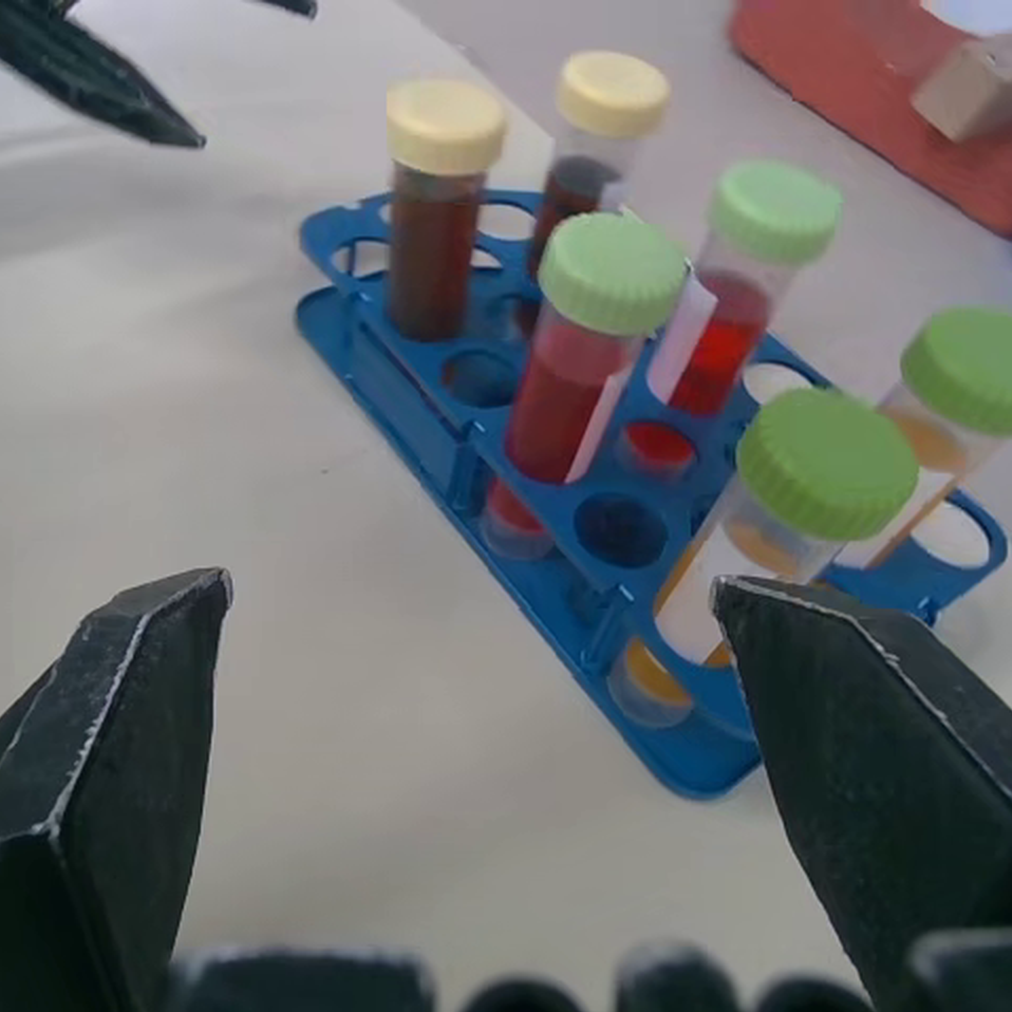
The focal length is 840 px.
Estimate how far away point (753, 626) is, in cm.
9.4
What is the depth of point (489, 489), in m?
0.27
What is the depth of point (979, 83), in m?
0.43
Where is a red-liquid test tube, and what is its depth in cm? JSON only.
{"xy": [774, 212], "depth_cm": 22.3}
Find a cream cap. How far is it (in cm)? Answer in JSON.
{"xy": [446, 125], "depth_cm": 22.9}
